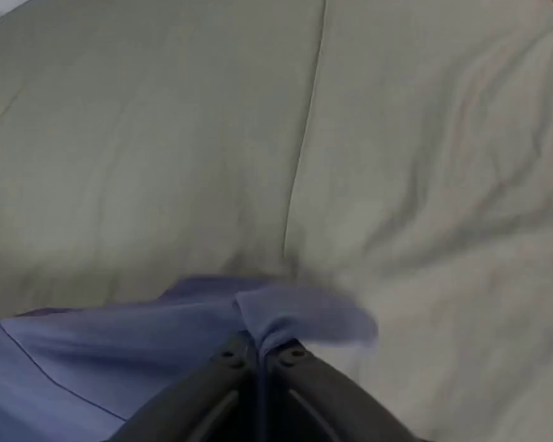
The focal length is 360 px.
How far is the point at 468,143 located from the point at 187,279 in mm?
267

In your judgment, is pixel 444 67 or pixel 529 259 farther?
pixel 444 67

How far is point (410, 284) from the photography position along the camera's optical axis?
9.67 inches

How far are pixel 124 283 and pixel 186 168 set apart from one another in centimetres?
12.0

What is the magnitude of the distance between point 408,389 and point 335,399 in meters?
0.179

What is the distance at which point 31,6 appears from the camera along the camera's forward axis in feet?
2.190

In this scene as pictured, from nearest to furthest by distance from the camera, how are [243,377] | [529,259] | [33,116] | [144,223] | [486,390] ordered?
[243,377]
[486,390]
[529,259]
[144,223]
[33,116]

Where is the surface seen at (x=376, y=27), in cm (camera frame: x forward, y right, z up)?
(36.5, 12.0, 22.2)

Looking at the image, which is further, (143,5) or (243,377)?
(143,5)

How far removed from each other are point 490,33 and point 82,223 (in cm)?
50.1

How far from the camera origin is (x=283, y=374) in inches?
3.30

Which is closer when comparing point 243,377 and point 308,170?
point 243,377

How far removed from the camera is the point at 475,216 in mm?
257

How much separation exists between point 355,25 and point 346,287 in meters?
0.303

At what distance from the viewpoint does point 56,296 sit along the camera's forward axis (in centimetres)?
29.2

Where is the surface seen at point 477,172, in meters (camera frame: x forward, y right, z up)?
(0.271, 0.170, 0.037)

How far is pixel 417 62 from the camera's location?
0.332 metres

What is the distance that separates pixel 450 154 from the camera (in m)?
0.282

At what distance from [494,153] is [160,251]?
0.992 feet

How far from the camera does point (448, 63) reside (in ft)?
1.068

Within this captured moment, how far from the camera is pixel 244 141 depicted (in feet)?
1.068

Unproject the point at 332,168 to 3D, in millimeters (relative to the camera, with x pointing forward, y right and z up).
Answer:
(296, 47, 44)

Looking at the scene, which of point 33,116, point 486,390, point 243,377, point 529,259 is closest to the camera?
point 243,377
